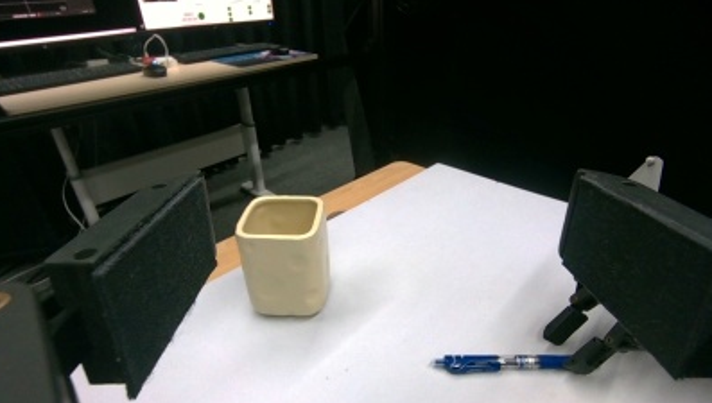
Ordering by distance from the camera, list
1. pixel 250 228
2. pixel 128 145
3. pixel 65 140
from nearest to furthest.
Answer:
1. pixel 250 228
2. pixel 65 140
3. pixel 128 145

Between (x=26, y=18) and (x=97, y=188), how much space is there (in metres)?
0.603

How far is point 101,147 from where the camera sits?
1815mm

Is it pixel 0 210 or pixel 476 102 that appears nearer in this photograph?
pixel 476 102

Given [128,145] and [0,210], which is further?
[128,145]

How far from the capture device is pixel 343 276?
47.7 centimetres

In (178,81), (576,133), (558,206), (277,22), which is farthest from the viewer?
(277,22)

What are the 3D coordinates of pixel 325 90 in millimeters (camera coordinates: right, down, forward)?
(-217, -794, 2795)

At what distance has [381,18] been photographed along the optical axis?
1.426 metres

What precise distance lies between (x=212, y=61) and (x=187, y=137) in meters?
0.747

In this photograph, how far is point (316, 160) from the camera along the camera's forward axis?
8.086 ft

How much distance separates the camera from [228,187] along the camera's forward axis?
218.2 centimetres

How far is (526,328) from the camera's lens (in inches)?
15.36

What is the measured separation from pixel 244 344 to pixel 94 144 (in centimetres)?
171.4

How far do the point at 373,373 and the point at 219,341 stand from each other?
0.527ft

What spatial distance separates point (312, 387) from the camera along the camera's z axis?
34.3 cm

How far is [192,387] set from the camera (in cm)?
34.7

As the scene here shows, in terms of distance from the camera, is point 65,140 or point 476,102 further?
point 65,140

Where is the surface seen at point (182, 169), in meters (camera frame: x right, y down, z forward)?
(-0.781, -0.145, 1.757)

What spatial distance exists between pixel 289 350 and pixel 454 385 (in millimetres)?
159

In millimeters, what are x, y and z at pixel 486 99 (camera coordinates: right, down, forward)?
(393, -306, 1164)

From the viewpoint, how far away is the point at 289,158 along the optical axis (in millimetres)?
2526

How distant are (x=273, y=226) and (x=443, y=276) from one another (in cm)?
21.1
